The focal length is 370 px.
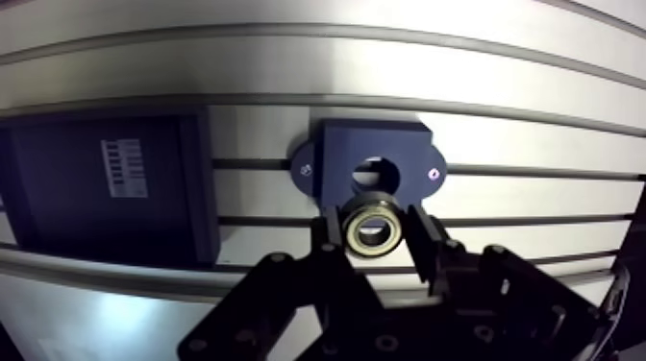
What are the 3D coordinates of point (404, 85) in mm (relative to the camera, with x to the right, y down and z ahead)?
(68, -70, 252)

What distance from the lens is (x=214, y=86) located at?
9.85 inches

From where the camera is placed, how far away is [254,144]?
27.0 centimetres

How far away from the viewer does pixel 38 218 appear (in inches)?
11.29

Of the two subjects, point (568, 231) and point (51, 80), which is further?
point (568, 231)

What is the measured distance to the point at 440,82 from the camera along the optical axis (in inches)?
9.84

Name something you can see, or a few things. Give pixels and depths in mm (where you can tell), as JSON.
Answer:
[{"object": "housing", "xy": [335, 158], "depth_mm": 249}, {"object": "tabletop", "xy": [537, 206], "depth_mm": 296}, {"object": "bearing", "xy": [373, 228]}]

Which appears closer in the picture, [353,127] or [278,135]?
[353,127]

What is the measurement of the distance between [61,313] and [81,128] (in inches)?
9.12

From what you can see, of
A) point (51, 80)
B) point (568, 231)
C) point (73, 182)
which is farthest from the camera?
point (568, 231)

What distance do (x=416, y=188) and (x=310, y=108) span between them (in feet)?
0.312

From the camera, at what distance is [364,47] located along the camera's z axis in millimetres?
240

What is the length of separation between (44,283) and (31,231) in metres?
0.069

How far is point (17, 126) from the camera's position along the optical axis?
24.5cm

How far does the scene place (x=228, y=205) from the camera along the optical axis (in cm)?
29.1

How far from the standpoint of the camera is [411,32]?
0.788ft

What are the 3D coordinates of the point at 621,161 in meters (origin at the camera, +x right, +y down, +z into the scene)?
(0.320, -0.023, 0.277)

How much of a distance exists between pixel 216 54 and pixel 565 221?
356 millimetres
